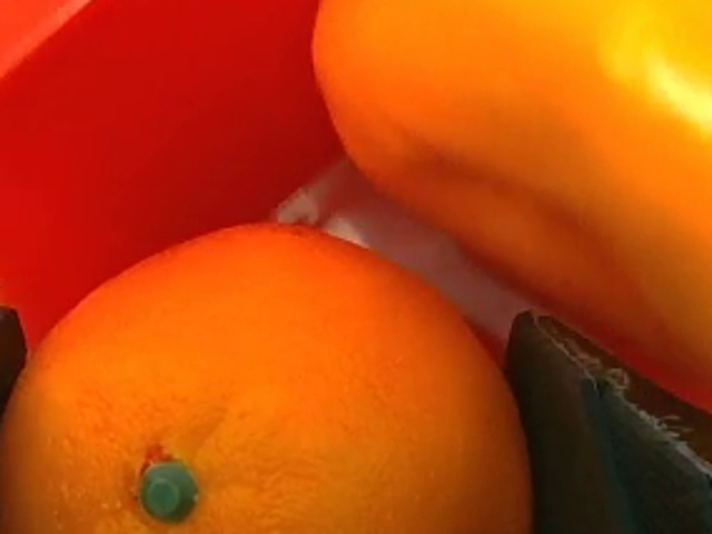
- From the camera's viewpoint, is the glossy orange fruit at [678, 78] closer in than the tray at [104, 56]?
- yes
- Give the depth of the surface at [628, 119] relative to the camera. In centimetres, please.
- 10.4 cm
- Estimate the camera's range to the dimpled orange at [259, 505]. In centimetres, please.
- 9.9 cm
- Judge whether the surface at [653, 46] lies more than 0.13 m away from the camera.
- no
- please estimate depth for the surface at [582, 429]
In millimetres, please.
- 105 mm
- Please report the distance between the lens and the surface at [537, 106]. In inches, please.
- 4.4 in
